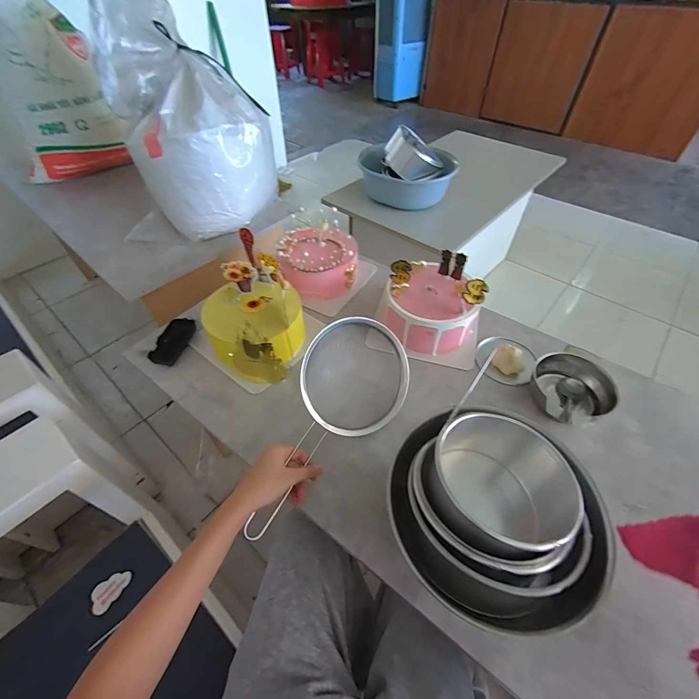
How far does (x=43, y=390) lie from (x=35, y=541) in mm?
487

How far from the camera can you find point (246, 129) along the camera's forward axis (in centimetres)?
84.3

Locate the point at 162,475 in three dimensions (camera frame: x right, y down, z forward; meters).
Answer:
(-0.584, 0.395, 1.061)

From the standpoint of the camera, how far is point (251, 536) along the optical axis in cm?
41.6

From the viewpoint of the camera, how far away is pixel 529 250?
1764 mm

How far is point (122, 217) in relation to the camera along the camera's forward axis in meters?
1.24

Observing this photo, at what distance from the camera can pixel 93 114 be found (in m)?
1.07

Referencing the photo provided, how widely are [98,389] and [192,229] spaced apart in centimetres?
69.1

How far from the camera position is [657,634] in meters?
0.39

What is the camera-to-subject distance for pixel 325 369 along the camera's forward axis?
0.51 meters

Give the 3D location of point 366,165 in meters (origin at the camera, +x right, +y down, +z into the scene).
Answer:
(0.058, -0.617, 1.135)

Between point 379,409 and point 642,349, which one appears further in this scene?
point 642,349

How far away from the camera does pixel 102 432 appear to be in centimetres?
91.3

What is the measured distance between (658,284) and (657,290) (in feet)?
0.08

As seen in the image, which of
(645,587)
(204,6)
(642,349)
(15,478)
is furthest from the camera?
(204,6)

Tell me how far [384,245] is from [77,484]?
1.13 metres

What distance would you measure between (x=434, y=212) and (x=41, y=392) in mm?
1198

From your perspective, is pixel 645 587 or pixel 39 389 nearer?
pixel 645 587

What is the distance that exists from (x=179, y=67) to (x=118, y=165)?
56.6 cm

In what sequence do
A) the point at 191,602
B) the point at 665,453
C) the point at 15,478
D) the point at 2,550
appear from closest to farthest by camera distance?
the point at 191,602, the point at 15,478, the point at 665,453, the point at 2,550

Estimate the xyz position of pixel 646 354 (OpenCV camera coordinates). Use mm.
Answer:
(1106, 19, 1263)

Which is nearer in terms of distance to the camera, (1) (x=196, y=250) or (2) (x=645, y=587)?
(2) (x=645, y=587)

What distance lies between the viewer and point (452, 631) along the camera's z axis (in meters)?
0.39
